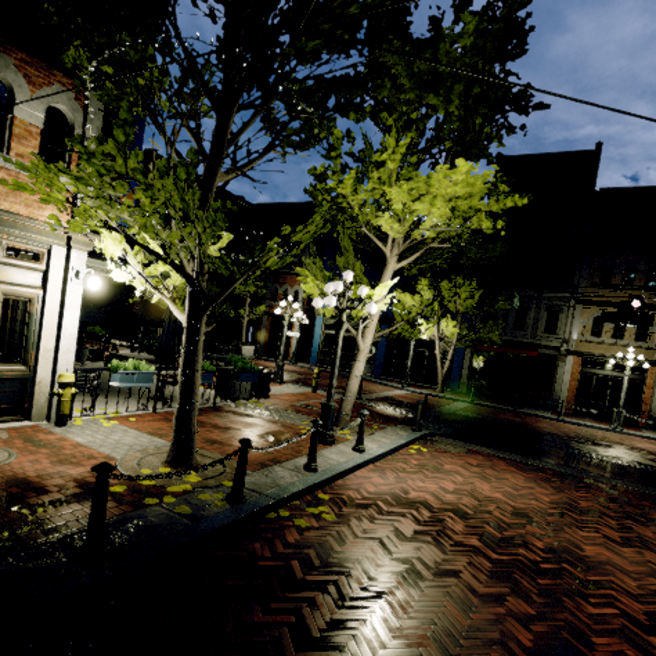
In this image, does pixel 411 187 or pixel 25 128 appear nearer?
pixel 25 128

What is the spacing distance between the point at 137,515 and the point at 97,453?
2.35 m

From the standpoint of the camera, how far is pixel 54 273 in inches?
301

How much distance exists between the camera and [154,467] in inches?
247

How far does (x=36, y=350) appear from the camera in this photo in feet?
24.9

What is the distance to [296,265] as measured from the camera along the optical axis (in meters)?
33.9

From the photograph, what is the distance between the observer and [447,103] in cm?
937

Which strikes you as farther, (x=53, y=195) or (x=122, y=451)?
(x=122, y=451)

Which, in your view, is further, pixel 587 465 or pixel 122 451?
pixel 587 465

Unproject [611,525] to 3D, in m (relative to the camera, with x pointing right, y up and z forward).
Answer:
(4.67, -3.29, 7.44)

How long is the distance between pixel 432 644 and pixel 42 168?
6639mm

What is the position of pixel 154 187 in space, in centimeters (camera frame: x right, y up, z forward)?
(-195, 156, 495)

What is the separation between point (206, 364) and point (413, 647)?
832 cm

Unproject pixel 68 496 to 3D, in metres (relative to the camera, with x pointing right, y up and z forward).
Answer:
(-3.08, -2.00, 4.99)

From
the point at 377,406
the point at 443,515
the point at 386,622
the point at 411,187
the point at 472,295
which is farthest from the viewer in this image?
the point at 472,295

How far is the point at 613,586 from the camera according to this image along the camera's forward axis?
5256 mm

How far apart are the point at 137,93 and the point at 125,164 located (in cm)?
150

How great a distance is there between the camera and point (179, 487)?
5.59 meters

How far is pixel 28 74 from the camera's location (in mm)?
7006

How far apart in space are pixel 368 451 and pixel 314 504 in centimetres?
308

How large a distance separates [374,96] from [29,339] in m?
8.79

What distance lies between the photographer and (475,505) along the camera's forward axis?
732cm

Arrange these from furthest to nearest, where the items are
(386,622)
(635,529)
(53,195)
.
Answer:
(635,529) > (53,195) > (386,622)
